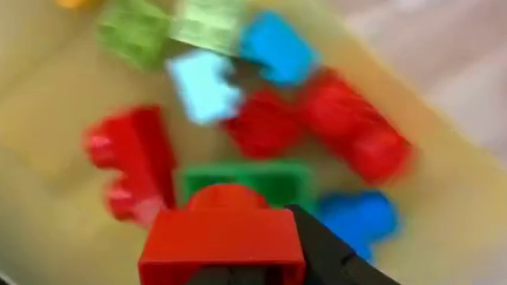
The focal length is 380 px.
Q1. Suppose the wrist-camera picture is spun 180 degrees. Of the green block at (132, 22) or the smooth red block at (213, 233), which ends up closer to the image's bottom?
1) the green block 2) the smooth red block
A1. 1

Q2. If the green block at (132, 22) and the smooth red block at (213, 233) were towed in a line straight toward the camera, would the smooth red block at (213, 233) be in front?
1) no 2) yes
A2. 2

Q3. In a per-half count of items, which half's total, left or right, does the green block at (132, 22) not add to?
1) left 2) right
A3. 2

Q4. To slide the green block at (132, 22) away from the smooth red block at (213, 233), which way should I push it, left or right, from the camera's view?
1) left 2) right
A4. 1

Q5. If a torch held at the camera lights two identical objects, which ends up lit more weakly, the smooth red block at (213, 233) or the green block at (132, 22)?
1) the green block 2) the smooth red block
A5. 1

